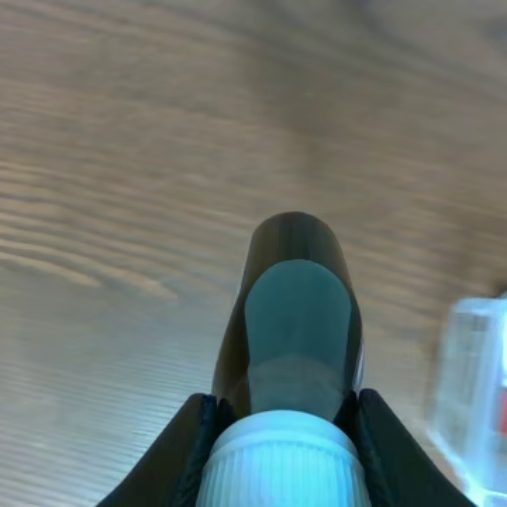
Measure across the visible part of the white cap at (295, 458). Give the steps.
Physical span ~ 2.3 cm
Endpoints: (210, 458), (357, 458)
Span in pixels = 357 - 210 = 147 px
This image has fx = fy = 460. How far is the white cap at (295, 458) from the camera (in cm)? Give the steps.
Distance = focal length * physical span / span in pixels = 460 * 2.3 / 147 = 7.2 cm
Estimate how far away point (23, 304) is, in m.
0.342
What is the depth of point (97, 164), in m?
0.348
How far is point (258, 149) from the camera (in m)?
0.350
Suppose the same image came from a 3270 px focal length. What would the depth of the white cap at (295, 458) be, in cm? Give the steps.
Distance = focal length * physical span / span in pixels = 3270 * 2.3 / 147 = 51.2 cm
